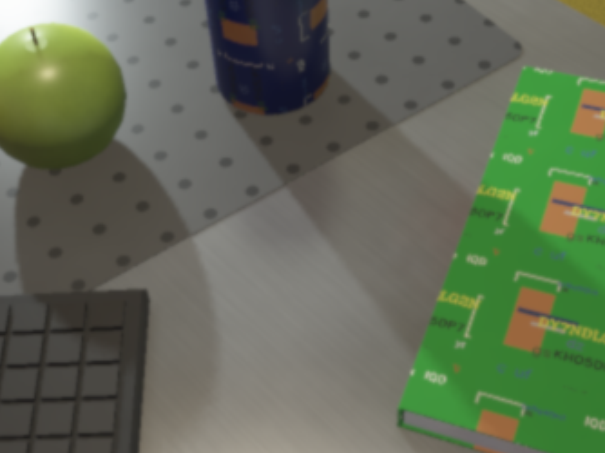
Estimate how far from the lens the spot at (406,321) is.
a: 20.7 in
b: 38.5 in
c: 11.2 in
a: 20.7 in
Kindly provide the distance between the spot at (406,321) and the spot at (8,84).
a: 3.1 in
b: 5.3 in
c: 9.2 in
c: 9.2 in
Range to the spot at (475,55)?
a: 49.6 in
b: 25.4 in
b: 25.4 in
How far does the spot at (8,84) lie from the point of view of this shot?
a: 30.5 in
b: 15.4 in
c: 10.9 in
d: 21.6 in
d: 21.6 in
Compute the norm of the vector from the spot at (475,55) to the spot at (522,250).
a: 10.0 in
b: 15.9 in
c: 6.3 in
d: 3.9 in
c: 6.3 in
Compute the depth of the spot at (522,250) in camera coordinates.
a: 20.9 in
b: 37.8 in
a: 20.9 in
